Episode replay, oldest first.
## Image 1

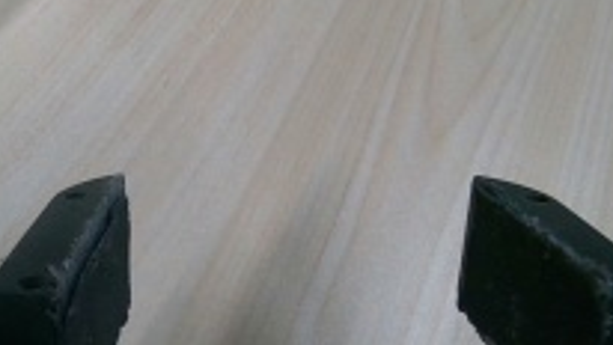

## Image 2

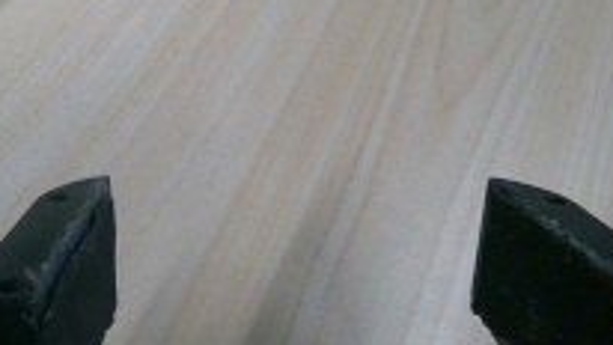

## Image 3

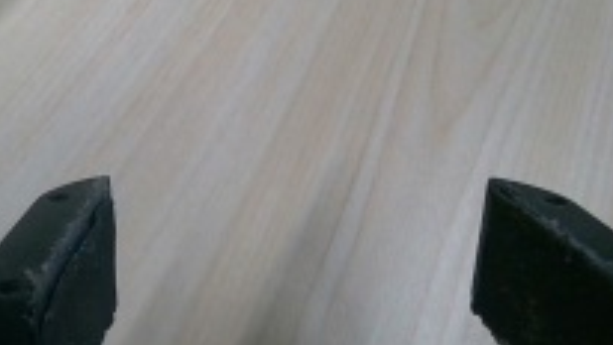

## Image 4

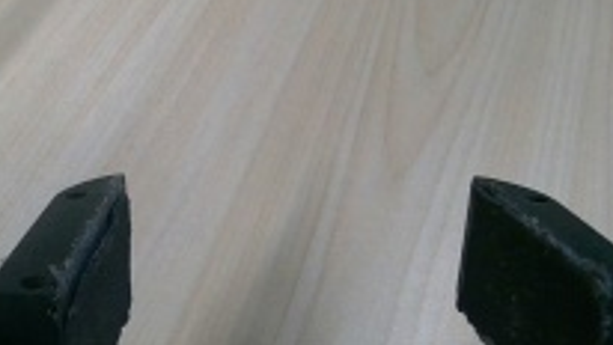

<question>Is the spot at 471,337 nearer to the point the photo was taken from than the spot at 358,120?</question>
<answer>Yes</answer>
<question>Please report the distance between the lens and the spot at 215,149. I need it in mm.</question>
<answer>164</answer>
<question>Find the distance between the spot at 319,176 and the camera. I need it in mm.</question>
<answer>168</answer>
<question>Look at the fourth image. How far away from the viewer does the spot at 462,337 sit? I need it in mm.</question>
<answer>155</answer>
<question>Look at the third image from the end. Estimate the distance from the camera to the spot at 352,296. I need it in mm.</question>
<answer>139</answer>
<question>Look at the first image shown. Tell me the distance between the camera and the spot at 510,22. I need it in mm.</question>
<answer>200</answer>
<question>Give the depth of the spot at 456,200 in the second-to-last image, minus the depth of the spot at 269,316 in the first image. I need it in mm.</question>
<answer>23</answer>
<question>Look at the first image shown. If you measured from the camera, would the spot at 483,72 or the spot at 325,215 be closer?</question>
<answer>spot at 325,215</answer>
